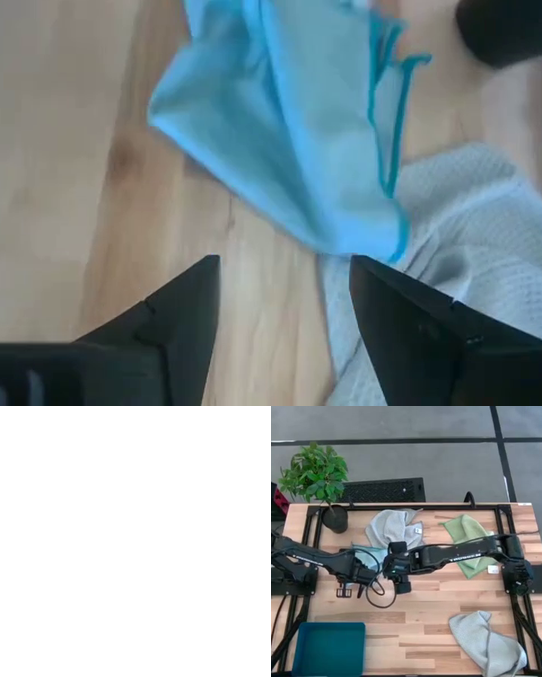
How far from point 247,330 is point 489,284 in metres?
0.18

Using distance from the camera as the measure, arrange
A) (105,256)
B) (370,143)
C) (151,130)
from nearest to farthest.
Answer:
(105,256), (151,130), (370,143)

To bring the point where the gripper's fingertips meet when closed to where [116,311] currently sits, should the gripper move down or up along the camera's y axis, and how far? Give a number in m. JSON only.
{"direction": "down", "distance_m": 0.041}

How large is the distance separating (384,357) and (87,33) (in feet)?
0.77

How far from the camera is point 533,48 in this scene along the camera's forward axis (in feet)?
1.05

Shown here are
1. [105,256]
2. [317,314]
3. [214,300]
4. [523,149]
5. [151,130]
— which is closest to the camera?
[214,300]

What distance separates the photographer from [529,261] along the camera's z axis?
30.8cm

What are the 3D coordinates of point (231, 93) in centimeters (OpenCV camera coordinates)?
(-2.7, -7.2, 23.9)

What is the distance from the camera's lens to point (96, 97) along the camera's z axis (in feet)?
0.69

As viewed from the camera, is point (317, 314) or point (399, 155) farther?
point (399, 155)

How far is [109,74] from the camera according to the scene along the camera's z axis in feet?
0.71

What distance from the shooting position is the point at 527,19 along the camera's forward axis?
0.980 ft

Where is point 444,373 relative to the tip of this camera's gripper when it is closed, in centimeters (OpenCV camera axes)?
(2.6, 1.0, -4.5)

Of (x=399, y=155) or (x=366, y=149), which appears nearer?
(x=366, y=149)

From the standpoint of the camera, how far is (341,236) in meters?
0.23

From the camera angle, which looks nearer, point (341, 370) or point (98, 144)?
point (98, 144)

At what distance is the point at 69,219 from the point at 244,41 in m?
0.16

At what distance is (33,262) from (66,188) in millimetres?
42

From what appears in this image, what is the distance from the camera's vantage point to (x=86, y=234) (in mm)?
196

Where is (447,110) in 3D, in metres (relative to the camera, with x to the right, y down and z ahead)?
(0.153, -0.080, 0.327)

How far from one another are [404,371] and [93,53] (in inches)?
9.06

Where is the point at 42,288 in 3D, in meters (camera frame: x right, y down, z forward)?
(-0.120, 0.045, 0.184)

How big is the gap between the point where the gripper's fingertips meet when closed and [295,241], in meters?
0.14

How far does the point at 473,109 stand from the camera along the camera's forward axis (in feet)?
1.12

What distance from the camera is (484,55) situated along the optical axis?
0.35 m

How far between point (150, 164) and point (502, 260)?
0.26m

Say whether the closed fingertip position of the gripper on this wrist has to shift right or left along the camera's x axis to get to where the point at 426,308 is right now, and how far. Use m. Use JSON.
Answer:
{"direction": "right", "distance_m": 0.026}
